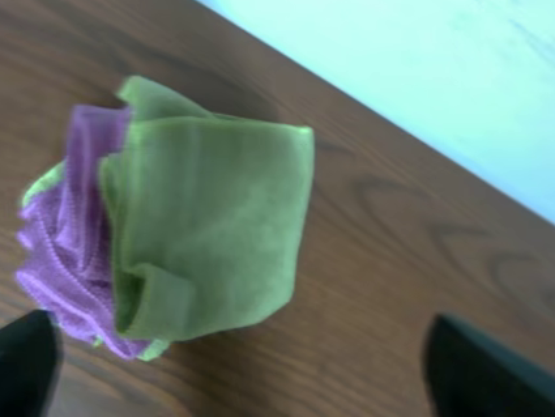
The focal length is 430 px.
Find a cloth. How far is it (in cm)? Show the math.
Pixel: (205, 181)
Edges: (177, 339), (216, 115)
Size in the image = √((216 − 177)² + (339 − 115)²) = 227 px
True size ≈ 12.4 cm
Distance = focal length × true size ÷ size in the image = 430 × 12.4 ÷ 227 = 23.5 cm
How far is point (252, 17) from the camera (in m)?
0.445
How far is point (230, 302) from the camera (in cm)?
25.5
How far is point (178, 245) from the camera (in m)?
0.233
